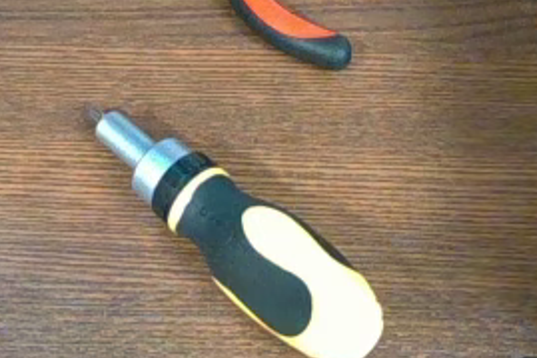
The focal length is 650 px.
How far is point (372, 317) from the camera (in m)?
0.17
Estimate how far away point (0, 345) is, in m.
0.20
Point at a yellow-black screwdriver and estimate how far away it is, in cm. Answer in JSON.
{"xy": [250, 247], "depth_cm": 17.8}
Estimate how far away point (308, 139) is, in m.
0.23
